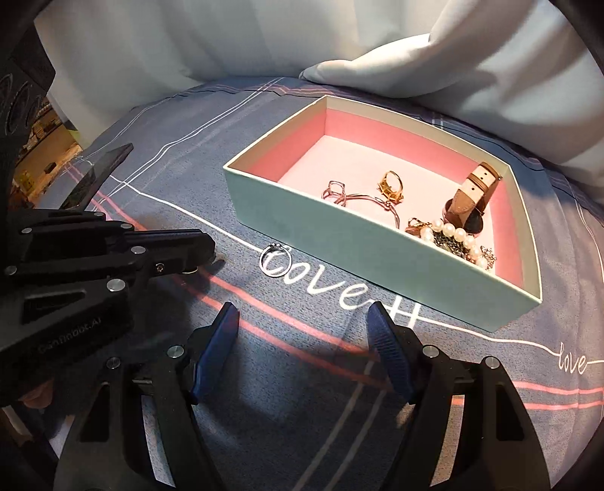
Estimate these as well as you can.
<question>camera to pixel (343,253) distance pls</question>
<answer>129 millimetres</answer>
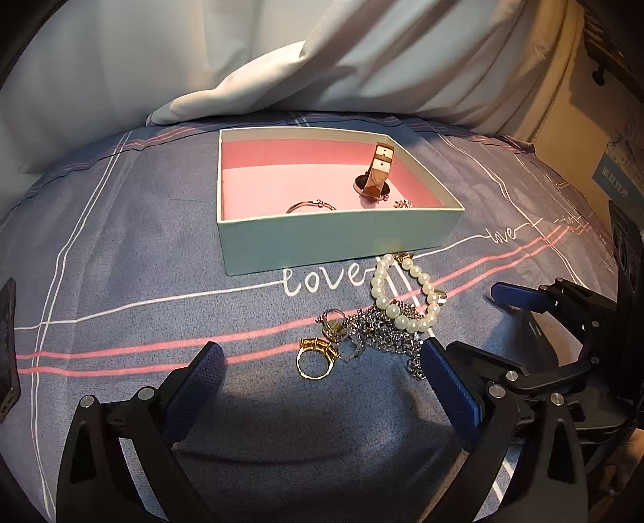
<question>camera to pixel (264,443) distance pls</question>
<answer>102 millimetres</answer>
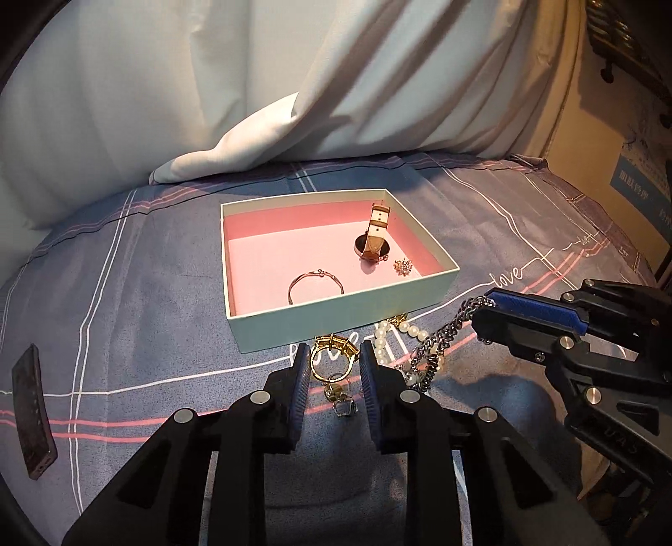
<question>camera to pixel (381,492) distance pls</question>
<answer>128 millimetres</answer>
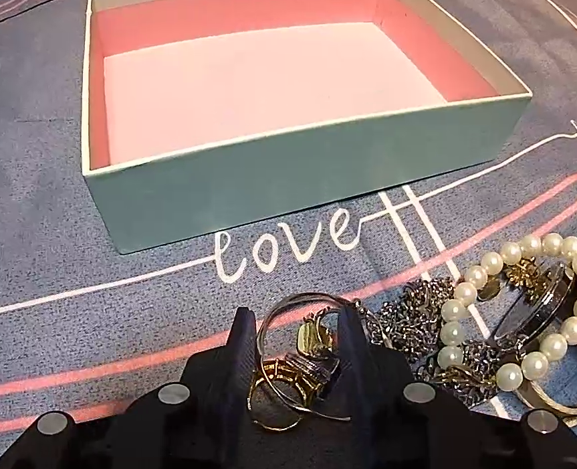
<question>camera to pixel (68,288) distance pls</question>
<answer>145 millimetres</answer>
